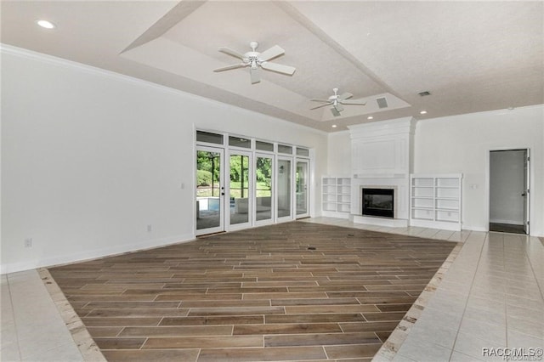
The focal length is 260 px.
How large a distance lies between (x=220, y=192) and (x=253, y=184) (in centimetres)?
107

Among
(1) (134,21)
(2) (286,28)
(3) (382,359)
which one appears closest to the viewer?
(3) (382,359)

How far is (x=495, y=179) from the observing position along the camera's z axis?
8.21m

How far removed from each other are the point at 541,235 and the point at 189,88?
8.63 metres

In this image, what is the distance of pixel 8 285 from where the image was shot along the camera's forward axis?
315 centimetres

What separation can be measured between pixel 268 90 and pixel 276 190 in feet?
9.97

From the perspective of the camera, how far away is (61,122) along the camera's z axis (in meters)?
3.99

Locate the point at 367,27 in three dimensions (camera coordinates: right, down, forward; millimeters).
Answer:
(1136, -1823, 3100)

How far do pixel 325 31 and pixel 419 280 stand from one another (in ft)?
11.0

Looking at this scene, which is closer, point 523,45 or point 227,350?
point 227,350

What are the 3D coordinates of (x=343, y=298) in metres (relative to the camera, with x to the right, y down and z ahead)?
(0.79, 1.29, 2.86)

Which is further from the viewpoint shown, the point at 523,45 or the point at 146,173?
the point at 146,173

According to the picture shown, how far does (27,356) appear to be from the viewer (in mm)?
1899

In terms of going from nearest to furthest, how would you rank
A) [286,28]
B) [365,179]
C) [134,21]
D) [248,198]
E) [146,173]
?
[134,21]
[286,28]
[146,173]
[248,198]
[365,179]

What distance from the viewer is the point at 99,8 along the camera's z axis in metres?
2.78

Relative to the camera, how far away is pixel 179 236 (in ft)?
17.8

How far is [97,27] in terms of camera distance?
314 centimetres

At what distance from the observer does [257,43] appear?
393 cm

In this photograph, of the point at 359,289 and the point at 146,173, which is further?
the point at 146,173

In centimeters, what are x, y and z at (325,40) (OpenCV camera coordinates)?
(70, -185, 344)

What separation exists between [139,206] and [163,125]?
1645 millimetres

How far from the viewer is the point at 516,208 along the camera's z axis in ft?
25.8

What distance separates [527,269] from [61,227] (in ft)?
22.9
